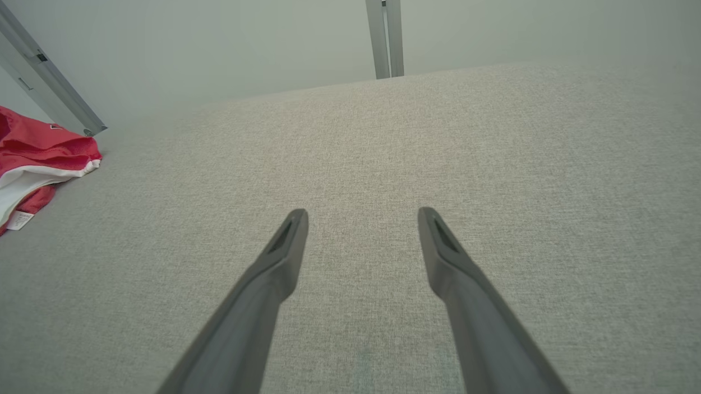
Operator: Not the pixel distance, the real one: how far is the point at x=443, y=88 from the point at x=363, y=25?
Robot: 39.2 centimetres
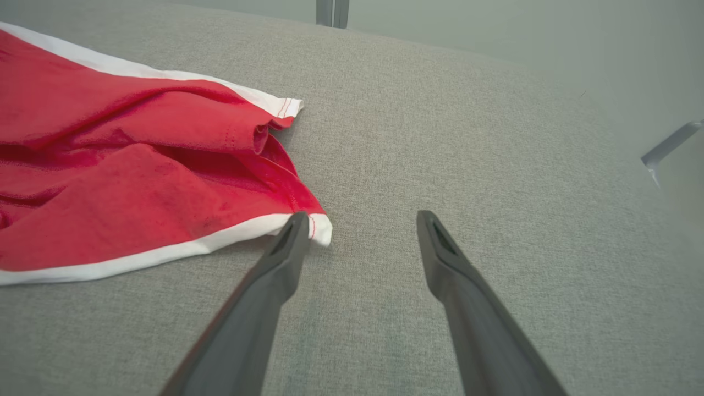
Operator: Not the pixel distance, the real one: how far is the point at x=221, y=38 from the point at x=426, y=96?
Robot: 24.7 centimetres
